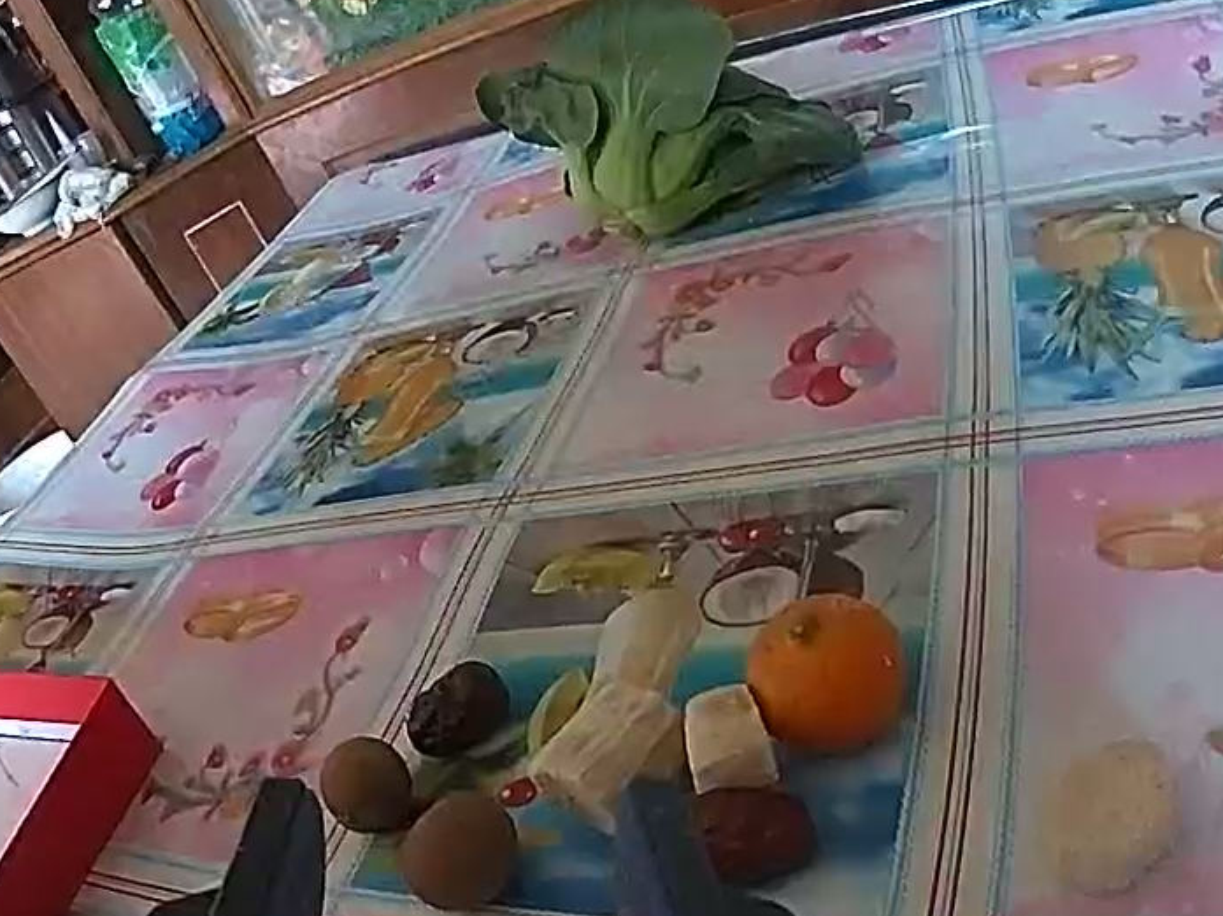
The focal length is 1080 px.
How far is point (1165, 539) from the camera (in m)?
0.201
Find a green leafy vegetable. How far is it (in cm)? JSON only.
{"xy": [660, 130], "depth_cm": 40.8}
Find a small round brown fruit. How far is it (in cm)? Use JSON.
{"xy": [457, 858], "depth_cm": 20.9}
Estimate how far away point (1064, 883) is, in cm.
15.9
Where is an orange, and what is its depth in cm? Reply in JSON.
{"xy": [827, 676], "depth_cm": 19.3}
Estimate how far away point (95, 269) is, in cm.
151.9
